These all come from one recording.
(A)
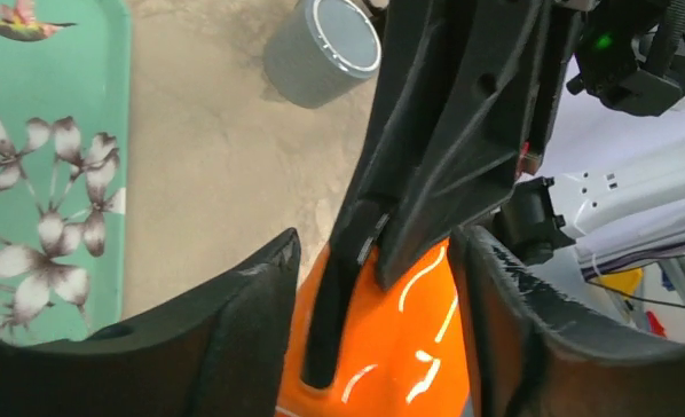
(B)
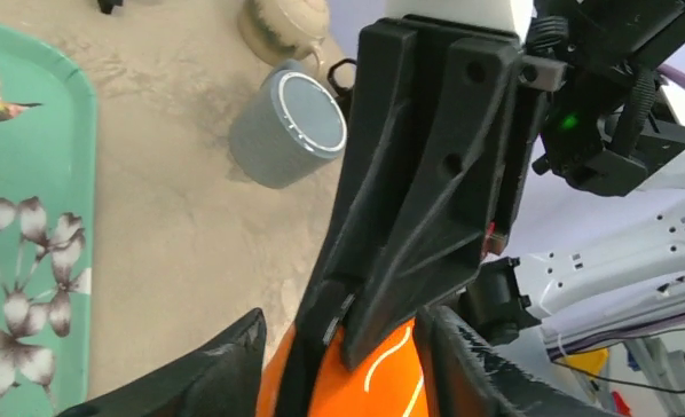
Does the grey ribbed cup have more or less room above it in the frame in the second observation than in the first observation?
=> More
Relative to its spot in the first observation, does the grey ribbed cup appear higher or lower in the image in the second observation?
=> Lower
